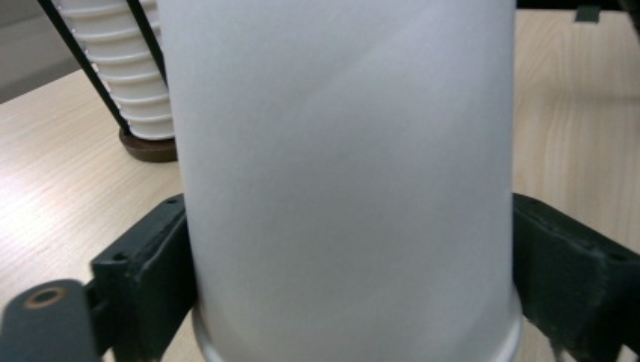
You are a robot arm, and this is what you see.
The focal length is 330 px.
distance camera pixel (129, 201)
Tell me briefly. Close to 22.2 cm.
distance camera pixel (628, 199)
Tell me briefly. Close to 16.8 cm.
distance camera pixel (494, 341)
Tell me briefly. Close to 6.7 cm.
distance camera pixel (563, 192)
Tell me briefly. Close to 17.8 cm.
